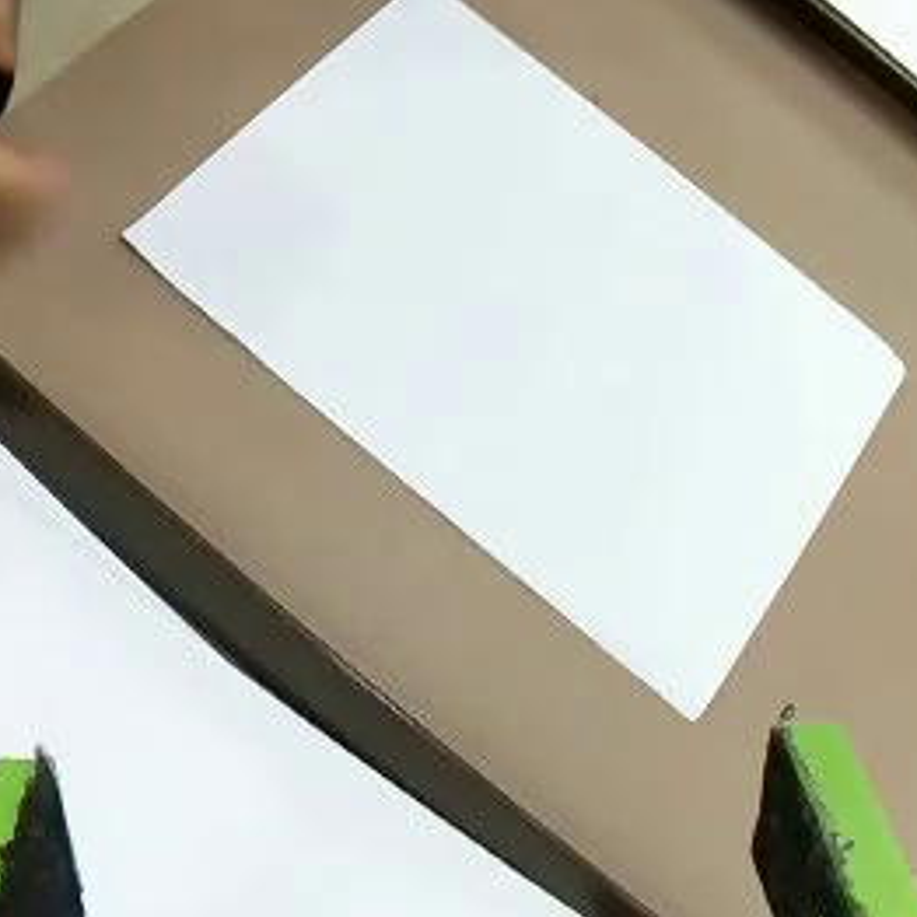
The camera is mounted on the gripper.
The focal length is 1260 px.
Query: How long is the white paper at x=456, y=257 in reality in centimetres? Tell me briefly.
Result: Somewhere around 29.5 cm.
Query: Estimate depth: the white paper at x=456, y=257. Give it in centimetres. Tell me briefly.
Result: 52.6 cm.
